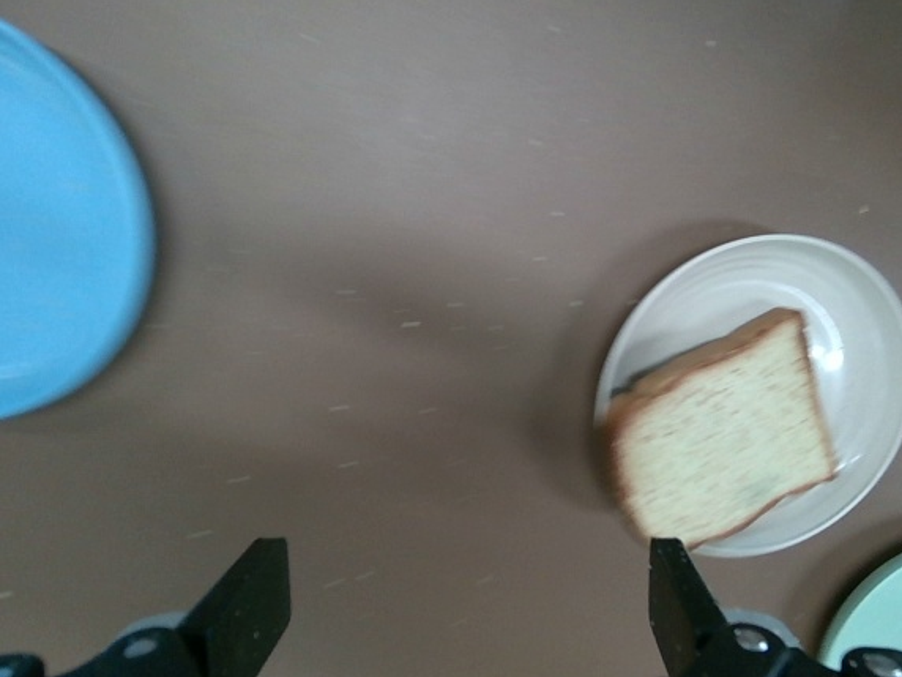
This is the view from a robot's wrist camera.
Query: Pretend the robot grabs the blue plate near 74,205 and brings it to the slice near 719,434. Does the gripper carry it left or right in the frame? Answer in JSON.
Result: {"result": "right"}
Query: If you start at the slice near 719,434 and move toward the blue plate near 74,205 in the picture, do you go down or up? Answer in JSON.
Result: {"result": "up"}
